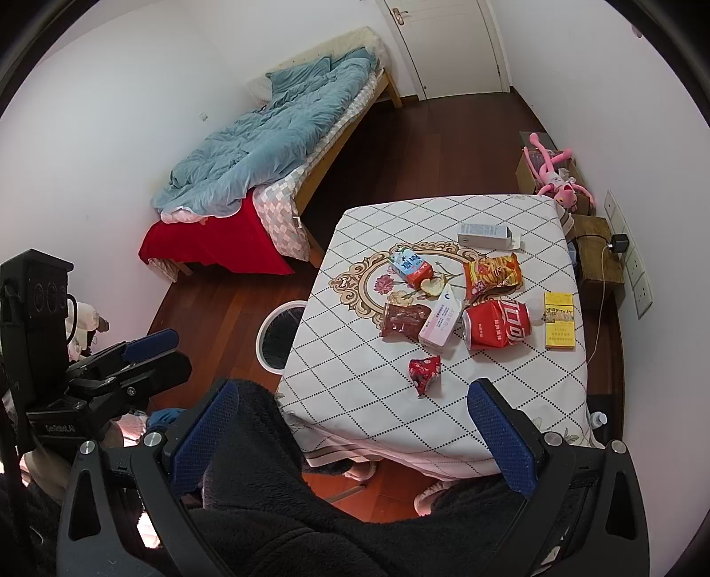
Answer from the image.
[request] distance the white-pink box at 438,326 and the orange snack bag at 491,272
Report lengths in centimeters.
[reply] 15.5 centimeters
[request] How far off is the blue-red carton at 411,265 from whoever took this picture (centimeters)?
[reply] 52.2 centimeters
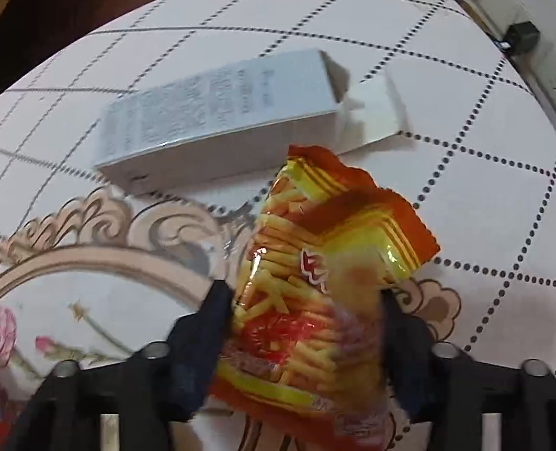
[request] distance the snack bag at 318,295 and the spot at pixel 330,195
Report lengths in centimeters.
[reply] 3.3 centimeters
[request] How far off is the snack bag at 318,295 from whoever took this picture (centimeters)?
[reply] 9.9 centimeters
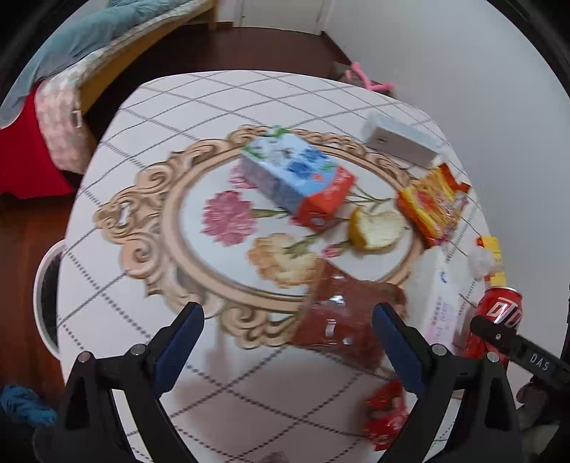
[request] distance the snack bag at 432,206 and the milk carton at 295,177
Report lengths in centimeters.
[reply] 15.9 centimeters
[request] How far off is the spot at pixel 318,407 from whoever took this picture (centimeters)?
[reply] 12.9 centimeters
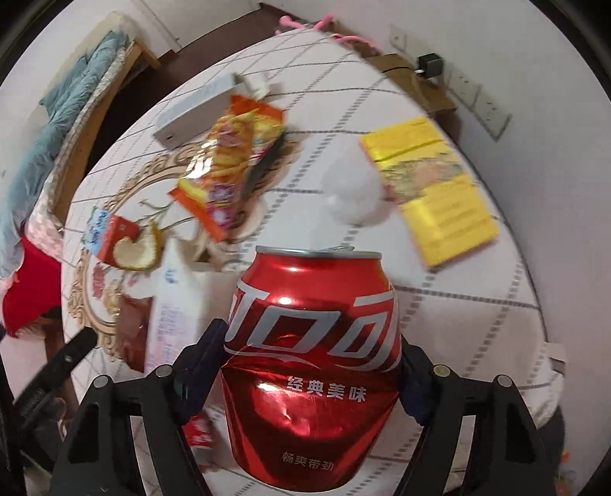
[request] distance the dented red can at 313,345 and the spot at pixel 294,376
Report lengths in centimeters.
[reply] 1.6 centimeters
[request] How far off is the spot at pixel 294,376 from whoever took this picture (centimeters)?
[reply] 7.9 centimeters
